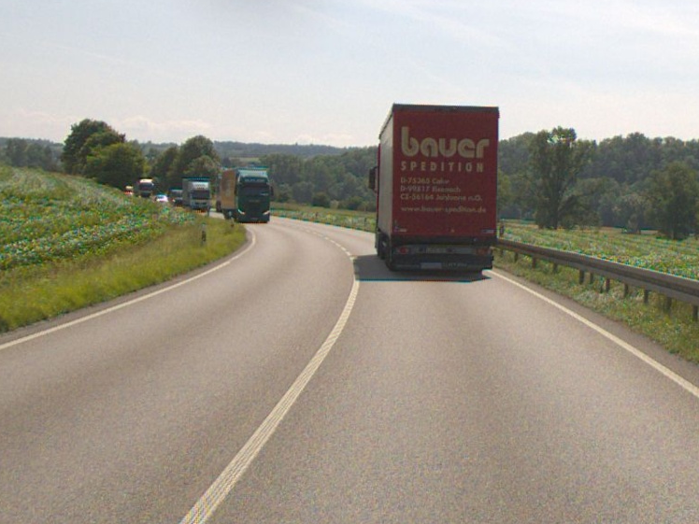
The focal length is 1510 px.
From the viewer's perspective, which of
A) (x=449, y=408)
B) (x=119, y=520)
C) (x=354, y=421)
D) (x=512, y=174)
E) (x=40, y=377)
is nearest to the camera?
(x=119, y=520)

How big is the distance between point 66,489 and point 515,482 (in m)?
2.50

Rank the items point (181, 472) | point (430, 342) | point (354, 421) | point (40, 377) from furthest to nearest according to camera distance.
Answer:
point (430, 342), point (40, 377), point (354, 421), point (181, 472)

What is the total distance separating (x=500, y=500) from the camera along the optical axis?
321 inches

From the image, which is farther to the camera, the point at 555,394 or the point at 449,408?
the point at 555,394

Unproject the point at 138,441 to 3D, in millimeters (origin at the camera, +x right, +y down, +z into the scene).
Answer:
(-1399, 1142, 10399)

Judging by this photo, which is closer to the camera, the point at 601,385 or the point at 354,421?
the point at 354,421

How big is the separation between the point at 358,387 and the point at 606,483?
4.85 m

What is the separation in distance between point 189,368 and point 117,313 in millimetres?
8017

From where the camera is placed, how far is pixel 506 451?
978 centimetres

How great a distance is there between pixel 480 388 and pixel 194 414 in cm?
285

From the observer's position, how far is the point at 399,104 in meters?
35.2

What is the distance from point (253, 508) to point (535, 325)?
1267cm

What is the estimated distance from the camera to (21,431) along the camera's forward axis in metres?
10.9

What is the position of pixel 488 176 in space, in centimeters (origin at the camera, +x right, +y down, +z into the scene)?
(324, -192, 3525)

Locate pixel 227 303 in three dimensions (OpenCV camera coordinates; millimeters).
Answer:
(-1991, 647, 25279)

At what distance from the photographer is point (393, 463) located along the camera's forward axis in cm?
936

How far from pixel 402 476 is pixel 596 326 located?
467 inches

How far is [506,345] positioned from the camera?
17.5 m

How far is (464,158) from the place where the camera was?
35.3m

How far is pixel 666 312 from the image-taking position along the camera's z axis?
20382mm

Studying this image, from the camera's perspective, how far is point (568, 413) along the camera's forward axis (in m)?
11.7

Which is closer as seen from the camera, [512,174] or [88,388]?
[88,388]
